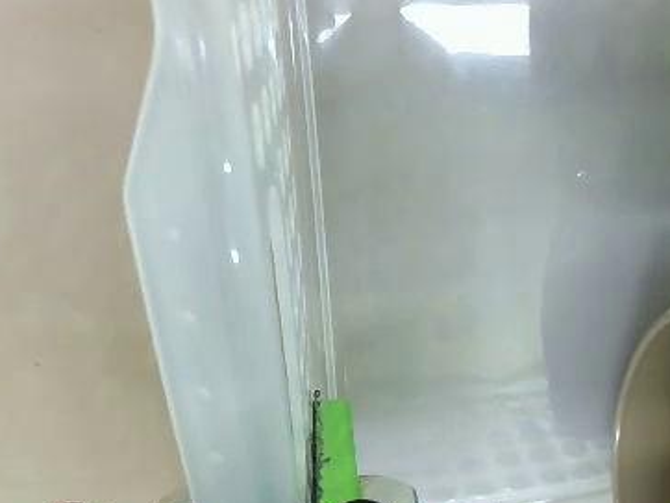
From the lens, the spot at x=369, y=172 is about 7 inches away.
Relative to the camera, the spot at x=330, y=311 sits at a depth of 7 inches.
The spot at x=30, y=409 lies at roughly 7 inches from the camera.
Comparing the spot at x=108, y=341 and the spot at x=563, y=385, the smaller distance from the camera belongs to the spot at x=108, y=341.
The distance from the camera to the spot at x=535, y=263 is 7 inches.
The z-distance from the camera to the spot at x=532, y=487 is 8 inches.
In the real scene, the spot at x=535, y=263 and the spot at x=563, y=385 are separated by 2 inches, point to point.
